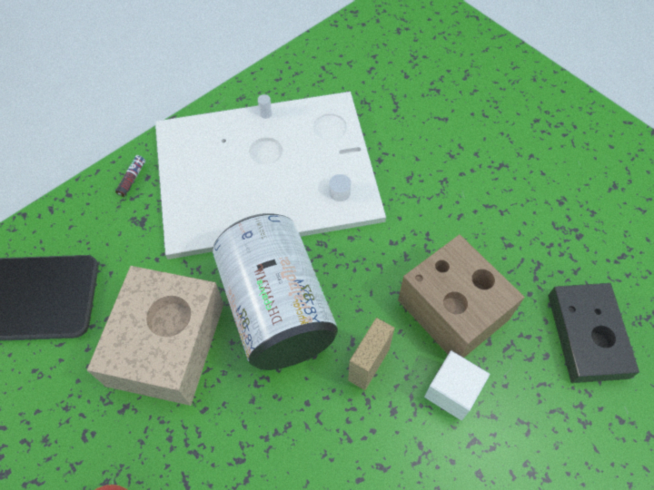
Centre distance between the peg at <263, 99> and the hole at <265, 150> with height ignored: 1.9 inches
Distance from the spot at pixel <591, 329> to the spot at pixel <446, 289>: 5.0 inches
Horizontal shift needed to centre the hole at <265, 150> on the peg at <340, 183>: 3.5 inches
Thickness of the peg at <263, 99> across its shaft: 0.5 inches
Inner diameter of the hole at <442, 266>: 0.5 inches
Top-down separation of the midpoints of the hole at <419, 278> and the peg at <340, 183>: 5.0 inches
